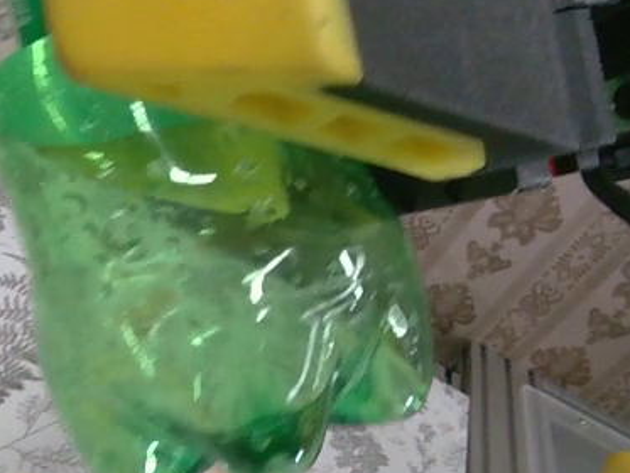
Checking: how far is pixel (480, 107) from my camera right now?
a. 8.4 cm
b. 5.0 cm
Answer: a
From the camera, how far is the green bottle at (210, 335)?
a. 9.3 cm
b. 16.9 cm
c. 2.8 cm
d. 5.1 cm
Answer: a
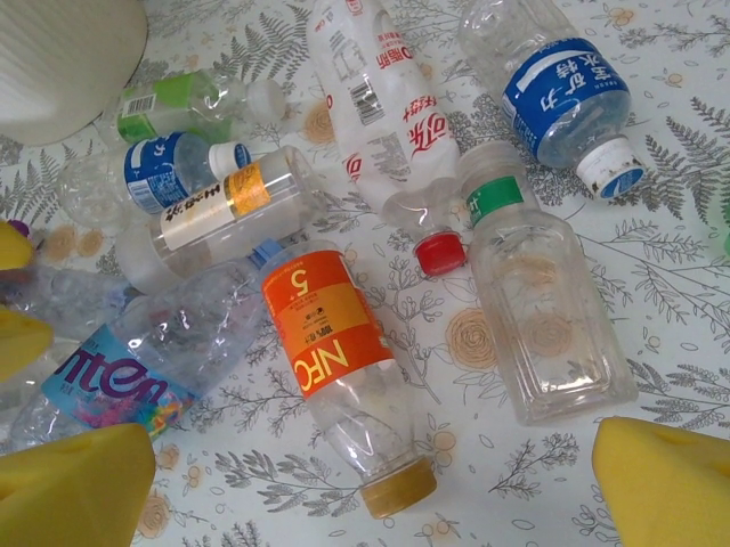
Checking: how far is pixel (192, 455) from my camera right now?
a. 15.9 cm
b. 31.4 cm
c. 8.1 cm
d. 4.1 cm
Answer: b
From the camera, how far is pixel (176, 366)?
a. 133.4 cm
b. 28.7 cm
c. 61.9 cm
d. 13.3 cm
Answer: b
